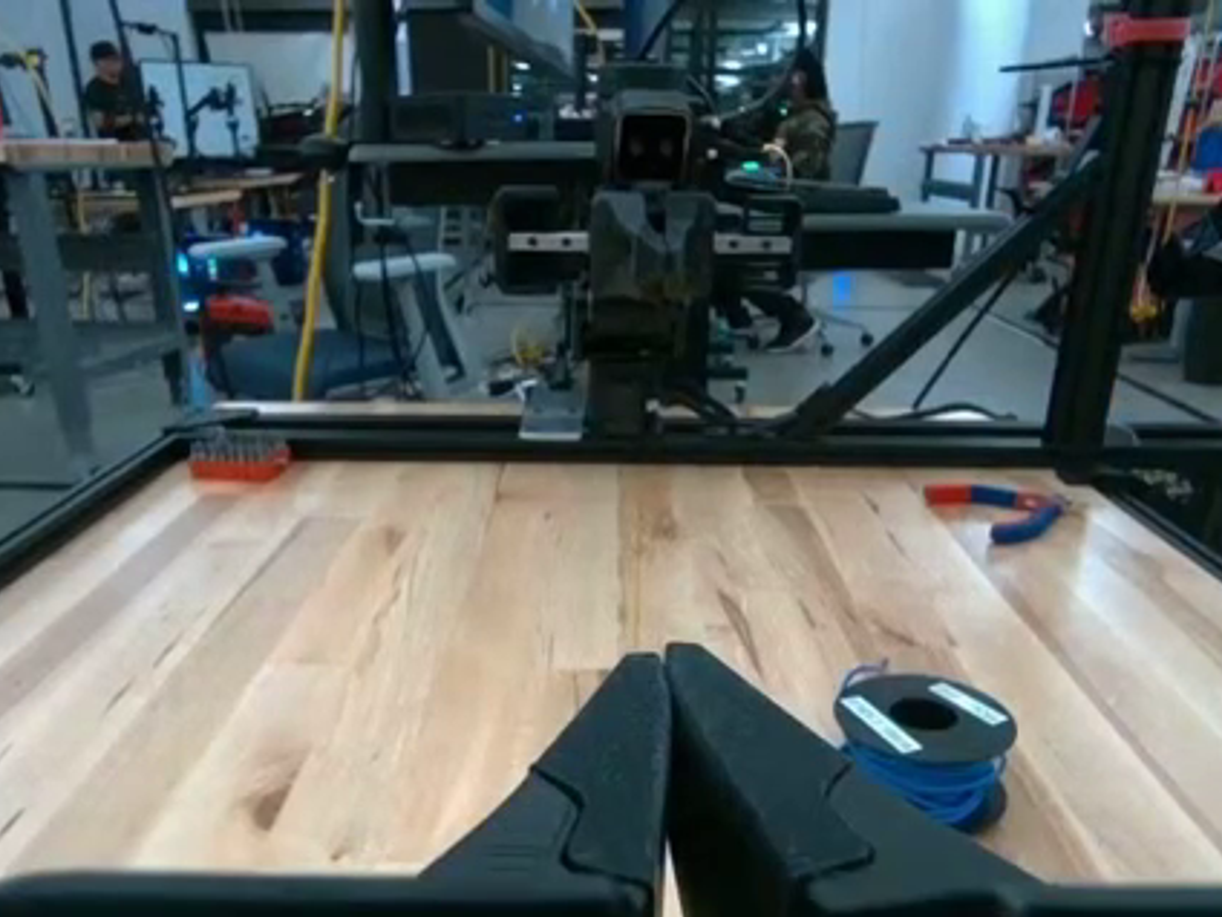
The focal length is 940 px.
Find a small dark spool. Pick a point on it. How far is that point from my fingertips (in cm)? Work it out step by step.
Where the fingertips would meet: pixel (673, 691), depth ~ 11.0 cm
Small dark spool: pixel (961, 739), depth ~ 35.0 cm
Forward = object depth - fingertip depth = 35.0 - 11.0 = 24.0 cm
Right of the fingertips ~ 13.1 cm
Down from the fingertips ~ 6.1 cm
Distance = sqrt(forward**2 + right**2 + down**2) = sqrt(24.0**2 + 13.1**2 + 6.1**2) = 28.0 cm
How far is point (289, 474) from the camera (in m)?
0.664
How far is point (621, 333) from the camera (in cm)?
70.0
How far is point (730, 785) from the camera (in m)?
0.077
